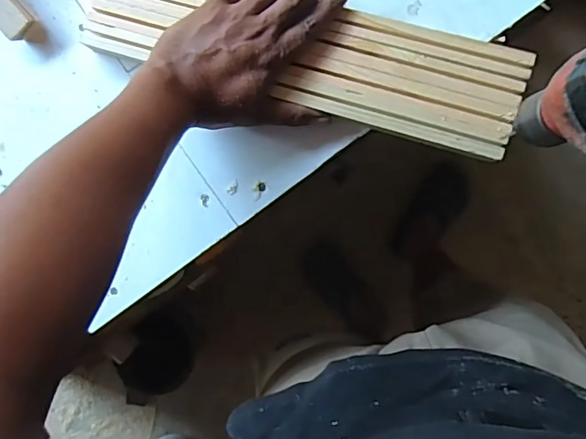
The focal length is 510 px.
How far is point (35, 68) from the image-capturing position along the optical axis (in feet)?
1.357

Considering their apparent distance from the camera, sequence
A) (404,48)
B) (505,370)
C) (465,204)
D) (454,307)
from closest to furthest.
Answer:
(404,48) → (505,370) → (454,307) → (465,204)

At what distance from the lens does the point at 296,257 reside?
4.058ft

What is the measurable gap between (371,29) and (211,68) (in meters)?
0.128

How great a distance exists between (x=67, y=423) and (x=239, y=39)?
128.5 cm

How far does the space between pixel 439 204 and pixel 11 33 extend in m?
1.075

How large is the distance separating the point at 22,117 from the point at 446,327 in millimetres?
469

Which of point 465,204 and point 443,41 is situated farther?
point 465,204

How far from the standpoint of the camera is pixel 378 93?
387 millimetres

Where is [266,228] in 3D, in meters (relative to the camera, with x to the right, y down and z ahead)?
(-0.067, 0.015, 1.217)

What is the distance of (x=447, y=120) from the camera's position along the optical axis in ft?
1.270

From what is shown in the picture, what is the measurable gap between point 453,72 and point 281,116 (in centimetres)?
13.2

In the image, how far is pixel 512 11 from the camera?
40.6cm

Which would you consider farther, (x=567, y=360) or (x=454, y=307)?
(x=454, y=307)

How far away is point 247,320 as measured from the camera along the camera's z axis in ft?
4.124

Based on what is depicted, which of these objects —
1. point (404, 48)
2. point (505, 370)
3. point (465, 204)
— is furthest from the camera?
point (465, 204)

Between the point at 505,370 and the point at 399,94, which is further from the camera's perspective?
the point at 505,370

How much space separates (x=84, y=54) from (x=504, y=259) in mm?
1126

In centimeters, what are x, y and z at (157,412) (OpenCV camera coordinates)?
(-35.2, 48.8, 133.3)

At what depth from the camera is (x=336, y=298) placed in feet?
4.122

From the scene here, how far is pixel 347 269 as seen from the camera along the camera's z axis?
4.126 feet

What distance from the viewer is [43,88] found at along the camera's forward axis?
0.417 metres

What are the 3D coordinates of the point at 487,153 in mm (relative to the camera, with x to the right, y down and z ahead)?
(141, -51, 387)
